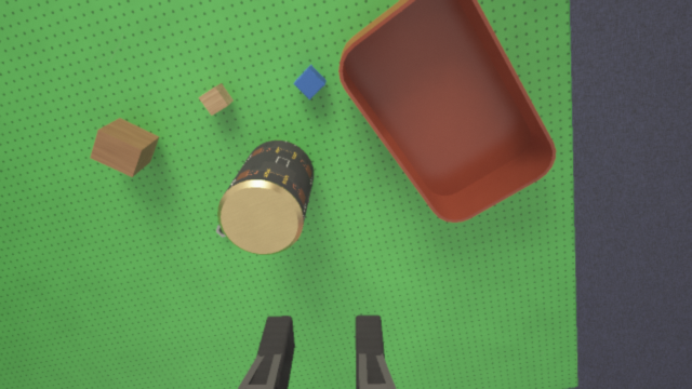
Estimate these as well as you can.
(1) Work out whether the block at pixel 123,147 or the can at pixel 268,199 is the more distant one.
Solution: The block, by depth.
(2) From this vantage point, how far off is the spot at 492,306?
Solution: It's 52.7 cm away.
(3) If I'm looking through this camera, how far away is the spot at 8,76?
Solution: Maybe 41.2 cm.
